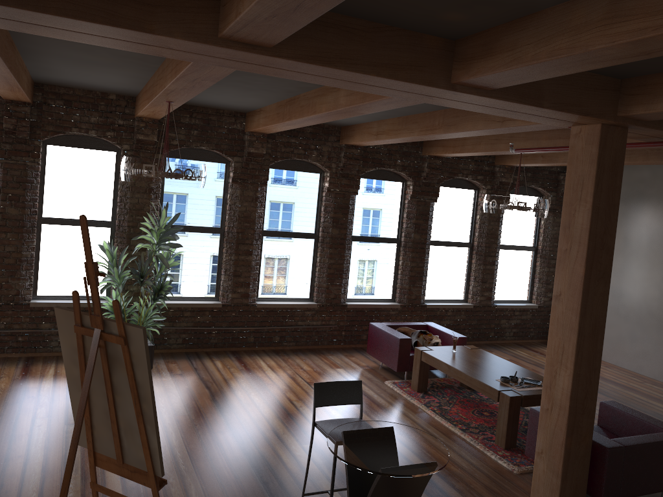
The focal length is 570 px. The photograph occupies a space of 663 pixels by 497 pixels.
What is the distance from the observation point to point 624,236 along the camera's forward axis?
9411 mm

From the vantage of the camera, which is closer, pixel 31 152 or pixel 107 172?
pixel 31 152

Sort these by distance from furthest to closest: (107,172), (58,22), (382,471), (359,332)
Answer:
(359,332) > (107,172) > (382,471) > (58,22)

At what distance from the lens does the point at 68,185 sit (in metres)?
7.40

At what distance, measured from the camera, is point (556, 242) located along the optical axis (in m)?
10.6

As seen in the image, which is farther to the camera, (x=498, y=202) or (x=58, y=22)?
(x=498, y=202)

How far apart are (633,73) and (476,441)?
148 inches

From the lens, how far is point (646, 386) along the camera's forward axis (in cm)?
837

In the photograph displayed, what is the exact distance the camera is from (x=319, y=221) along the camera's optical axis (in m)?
8.81

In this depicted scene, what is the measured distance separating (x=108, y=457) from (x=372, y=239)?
6.15 meters

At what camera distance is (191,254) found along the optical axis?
318 inches

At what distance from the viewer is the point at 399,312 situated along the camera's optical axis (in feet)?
30.6

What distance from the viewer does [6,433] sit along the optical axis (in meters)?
5.08

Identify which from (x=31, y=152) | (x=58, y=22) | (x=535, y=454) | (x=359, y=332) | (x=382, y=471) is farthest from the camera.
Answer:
(x=359, y=332)

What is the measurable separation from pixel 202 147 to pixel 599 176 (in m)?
5.18

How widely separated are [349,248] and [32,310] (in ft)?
14.6

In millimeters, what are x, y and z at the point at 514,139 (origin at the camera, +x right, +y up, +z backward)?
(2322, 1049, -7282)

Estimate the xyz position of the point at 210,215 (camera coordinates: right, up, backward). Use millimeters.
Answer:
(-1721, 97, -8172)

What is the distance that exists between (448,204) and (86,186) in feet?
18.6

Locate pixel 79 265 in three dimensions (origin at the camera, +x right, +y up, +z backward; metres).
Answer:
(-3.29, -0.56, -7.51)

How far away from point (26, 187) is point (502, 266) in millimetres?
7679

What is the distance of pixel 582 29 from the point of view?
2654 millimetres

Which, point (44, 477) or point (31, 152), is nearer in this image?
point (44, 477)
